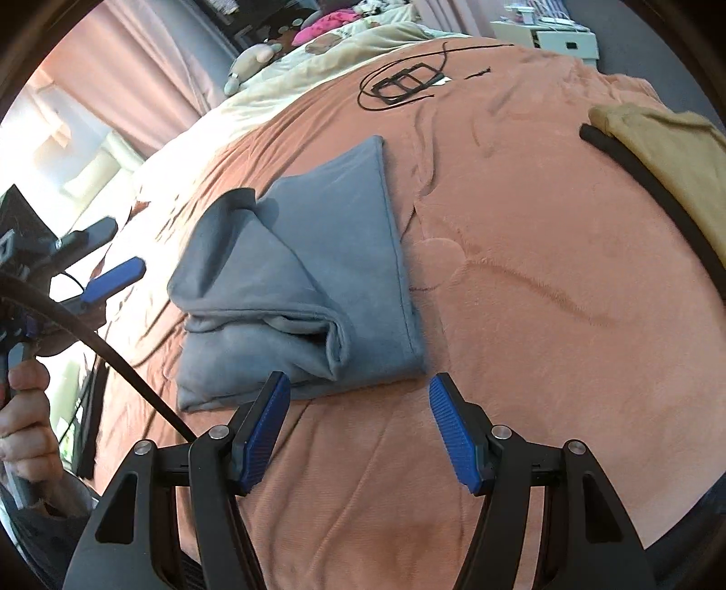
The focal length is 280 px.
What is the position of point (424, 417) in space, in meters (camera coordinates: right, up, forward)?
(0.052, -0.086, 0.198)

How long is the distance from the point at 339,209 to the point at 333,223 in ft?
0.069

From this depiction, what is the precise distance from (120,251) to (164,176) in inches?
18.53

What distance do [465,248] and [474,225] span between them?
0.029 metres

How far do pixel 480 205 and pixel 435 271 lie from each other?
0.089 metres

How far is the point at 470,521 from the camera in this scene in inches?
5.52

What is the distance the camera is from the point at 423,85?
45.1cm

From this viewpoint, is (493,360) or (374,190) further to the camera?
(374,190)

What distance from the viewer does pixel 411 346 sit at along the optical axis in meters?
0.210

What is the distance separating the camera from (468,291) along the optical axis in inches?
8.74

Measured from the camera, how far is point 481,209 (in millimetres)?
251

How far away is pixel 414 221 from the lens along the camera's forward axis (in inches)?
11.19

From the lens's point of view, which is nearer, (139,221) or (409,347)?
(409,347)

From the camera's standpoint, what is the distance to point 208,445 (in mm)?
72

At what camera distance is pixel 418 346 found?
0.684ft

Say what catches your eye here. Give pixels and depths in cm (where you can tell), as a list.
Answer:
- pale blanket [318,59]
- orange bedspread [522,282]: 20.1 cm
- coiled black cable [362,90]
- grey garment [313,282]
- folded tan garment [672,150]

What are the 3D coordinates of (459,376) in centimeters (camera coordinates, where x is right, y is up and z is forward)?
(7.7, -5.3, 19.5)

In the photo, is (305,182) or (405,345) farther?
(305,182)
